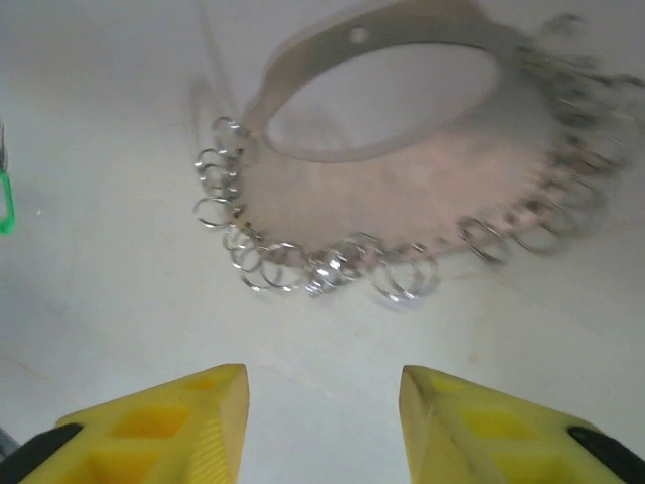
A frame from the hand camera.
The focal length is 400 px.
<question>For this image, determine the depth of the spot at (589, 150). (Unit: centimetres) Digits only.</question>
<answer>15.3</answer>
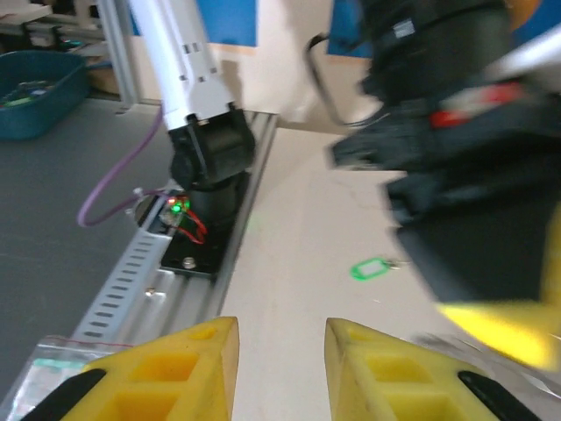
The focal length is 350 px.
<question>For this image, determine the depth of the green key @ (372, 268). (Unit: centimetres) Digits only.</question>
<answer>40.9</answer>
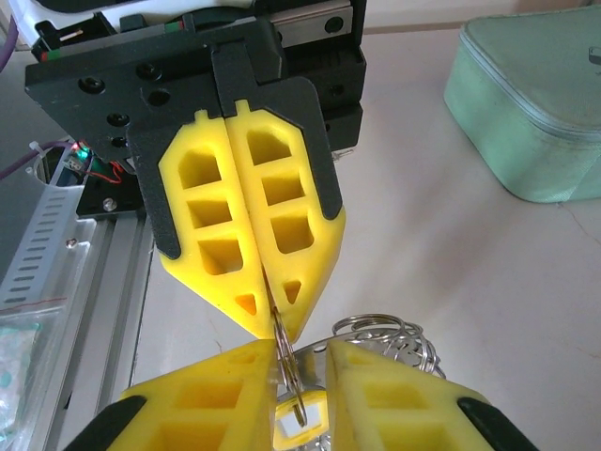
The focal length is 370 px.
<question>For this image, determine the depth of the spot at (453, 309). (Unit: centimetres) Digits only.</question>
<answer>30.2</answer>
